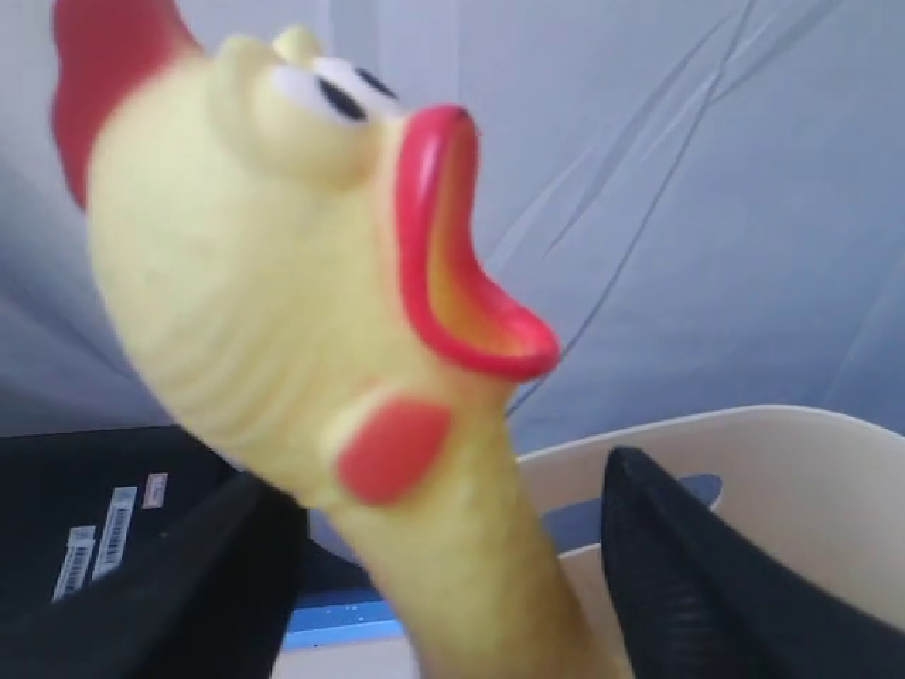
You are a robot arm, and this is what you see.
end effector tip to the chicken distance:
7.0 cm
